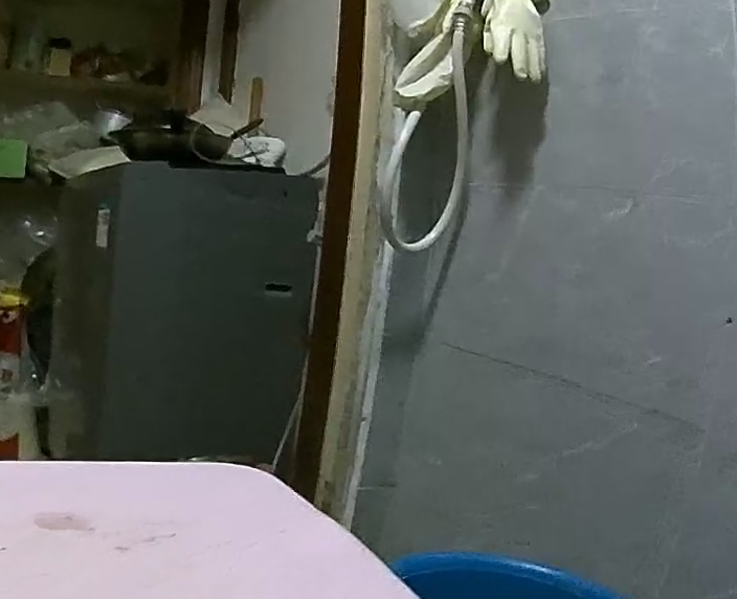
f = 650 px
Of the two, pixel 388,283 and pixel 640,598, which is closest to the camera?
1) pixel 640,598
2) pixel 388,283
1) pixel 640,598
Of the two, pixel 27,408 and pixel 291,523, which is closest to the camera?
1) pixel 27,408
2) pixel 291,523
2) pixel 291,523
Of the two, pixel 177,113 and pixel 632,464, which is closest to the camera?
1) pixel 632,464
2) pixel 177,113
1) pixel 632,464
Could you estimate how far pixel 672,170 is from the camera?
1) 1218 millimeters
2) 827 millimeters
2) 827 millimeters
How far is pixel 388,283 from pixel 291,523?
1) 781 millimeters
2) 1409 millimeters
1) 781 millimeters
